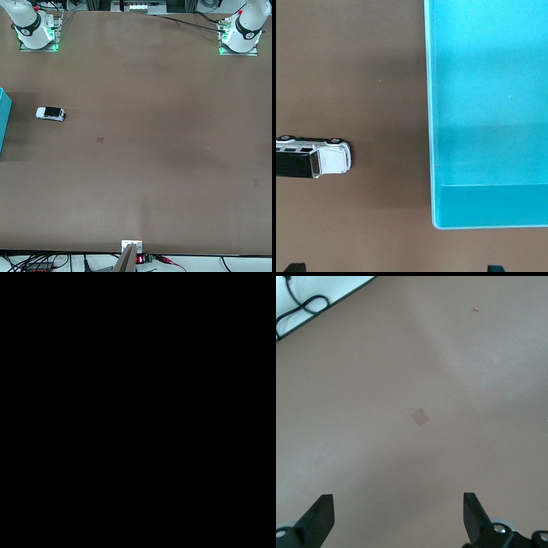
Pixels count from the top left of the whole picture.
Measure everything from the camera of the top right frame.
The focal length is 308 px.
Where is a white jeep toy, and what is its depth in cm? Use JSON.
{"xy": [308, 158], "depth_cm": 44.6}
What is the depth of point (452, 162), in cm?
49.8
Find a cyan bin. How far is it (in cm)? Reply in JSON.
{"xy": [517, 218], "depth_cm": 43.9}
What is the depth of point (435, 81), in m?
0.438
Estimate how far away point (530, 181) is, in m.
0.511
